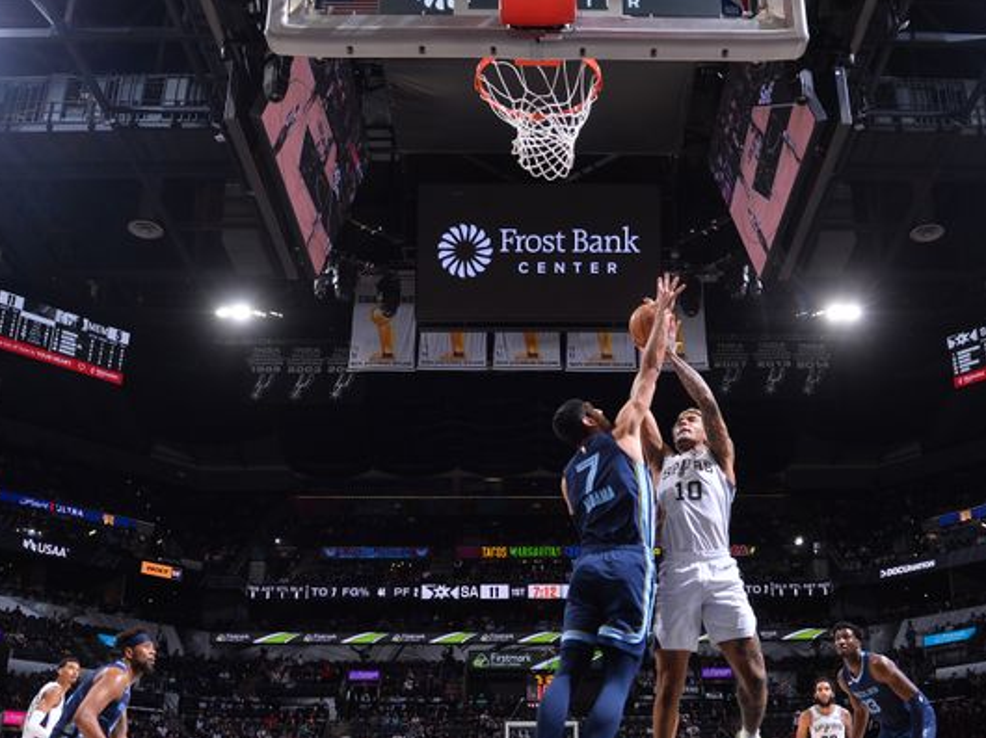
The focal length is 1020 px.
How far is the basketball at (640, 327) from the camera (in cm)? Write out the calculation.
Endpoints: (650, 299), (637, 349)
Real size ≈ 30.9 cm
Size in the image = √((650 - 637)² + (349 - 299)²) = 52 px
Distance = focal length · real size / size in the image = 1020 · 30.9 / 52 = 606.1 cm
